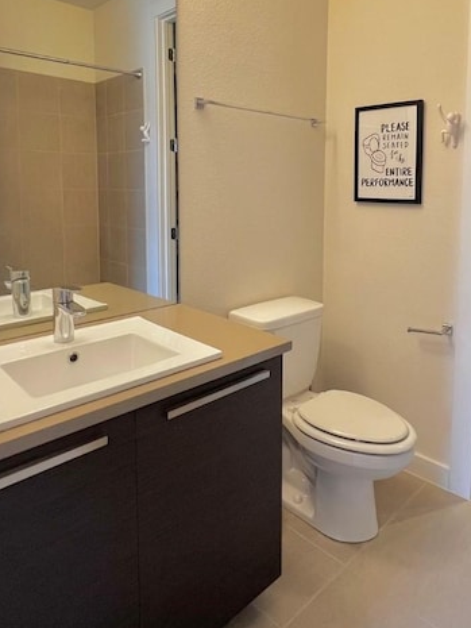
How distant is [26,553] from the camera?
99cm

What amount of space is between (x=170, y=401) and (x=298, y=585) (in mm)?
921

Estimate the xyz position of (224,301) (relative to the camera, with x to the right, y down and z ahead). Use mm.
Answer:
(-29, -73, 1915)

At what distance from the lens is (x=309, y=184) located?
2.10m

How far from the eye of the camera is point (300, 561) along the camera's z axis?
5.76 feet

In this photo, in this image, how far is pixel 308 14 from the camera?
184 centimetres

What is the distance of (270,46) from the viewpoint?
174cm

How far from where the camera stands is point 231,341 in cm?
138

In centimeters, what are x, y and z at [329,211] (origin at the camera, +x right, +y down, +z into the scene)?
(48, -53, 218)

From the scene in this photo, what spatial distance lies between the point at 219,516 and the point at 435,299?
117cm

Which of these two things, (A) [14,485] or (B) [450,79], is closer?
(A) [14,485]

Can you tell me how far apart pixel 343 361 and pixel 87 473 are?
1536 millimetres

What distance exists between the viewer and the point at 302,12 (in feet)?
5.97

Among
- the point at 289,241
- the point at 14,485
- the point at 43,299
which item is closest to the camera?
the point at 14,485

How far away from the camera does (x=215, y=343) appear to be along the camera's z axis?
1.36m

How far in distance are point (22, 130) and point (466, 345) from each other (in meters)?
1.73

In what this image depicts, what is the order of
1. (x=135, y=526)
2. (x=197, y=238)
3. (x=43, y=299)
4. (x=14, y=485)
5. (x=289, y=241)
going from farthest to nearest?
(x=289, y=241) > (x=197, y=238) > (x=43, y=299) > (x=135, y=526) > (x=14, y=485)

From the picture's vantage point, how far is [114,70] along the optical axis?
141 centimetres

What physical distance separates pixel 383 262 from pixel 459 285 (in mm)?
372

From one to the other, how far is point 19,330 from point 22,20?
0.89 m

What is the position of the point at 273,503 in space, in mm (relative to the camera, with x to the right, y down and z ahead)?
(127, 518, 1443)

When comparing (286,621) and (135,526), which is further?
(286,621)

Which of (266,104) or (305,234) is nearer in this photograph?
(266,104)
